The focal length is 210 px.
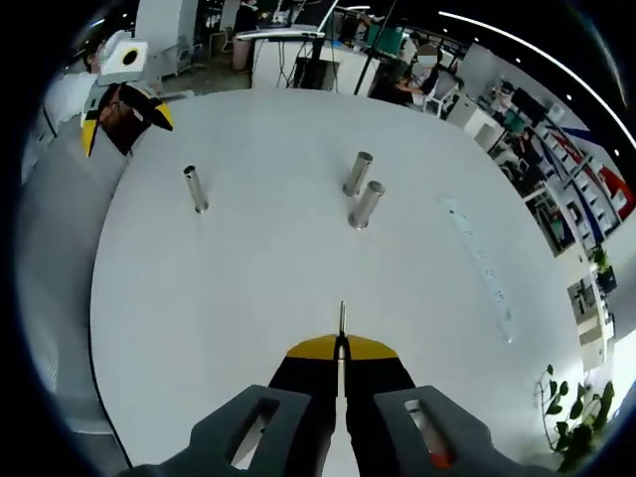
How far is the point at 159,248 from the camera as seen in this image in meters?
0.187

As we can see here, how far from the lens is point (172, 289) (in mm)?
171

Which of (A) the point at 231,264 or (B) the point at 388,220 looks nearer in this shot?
(A) the point at 231,264

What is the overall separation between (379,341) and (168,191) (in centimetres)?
32.8

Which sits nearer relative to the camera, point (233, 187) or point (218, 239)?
point (218, 239)

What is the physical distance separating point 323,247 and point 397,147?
318mm

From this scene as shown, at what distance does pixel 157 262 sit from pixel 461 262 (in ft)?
1.348

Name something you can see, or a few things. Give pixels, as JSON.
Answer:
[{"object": "cotter pin", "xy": [341, 318]}]

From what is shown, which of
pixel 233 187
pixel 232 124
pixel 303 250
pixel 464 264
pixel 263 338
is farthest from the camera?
pixel 232 124

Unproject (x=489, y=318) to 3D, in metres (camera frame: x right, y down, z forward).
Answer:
(0.244, 0.114, 0.244)

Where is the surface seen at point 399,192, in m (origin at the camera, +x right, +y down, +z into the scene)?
(0.114, -0.085, 0.329)

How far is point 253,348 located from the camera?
0.168 meters

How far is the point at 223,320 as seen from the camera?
0.567 feet

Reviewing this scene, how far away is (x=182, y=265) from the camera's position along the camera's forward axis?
18.7 cm

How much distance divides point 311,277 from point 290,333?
62 millimetres

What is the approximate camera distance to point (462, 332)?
0.223 metres

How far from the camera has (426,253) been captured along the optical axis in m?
0.275

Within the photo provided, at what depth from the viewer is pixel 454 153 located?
513 millimetres
